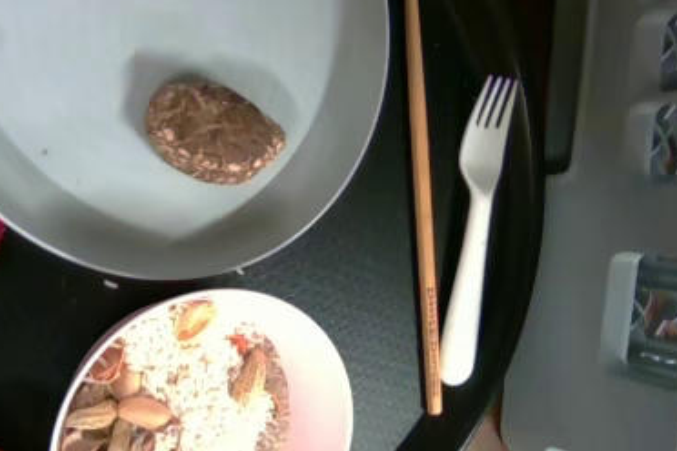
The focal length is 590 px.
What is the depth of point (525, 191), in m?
0.315
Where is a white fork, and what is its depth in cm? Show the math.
Pixel: (485, 139)
Endpoints: (447, 384), (495, 77)
Size in pixels = sqrt((495 - 447)^2 + (384 - 77)^2) = 311 px
Actual size: about 16.2 cm
Distance from the camera = focal length * actual size / size in pixels = 590 * 16.2 / 311 = 30.7 cm
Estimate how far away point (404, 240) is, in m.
0.302
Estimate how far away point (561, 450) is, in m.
0.330
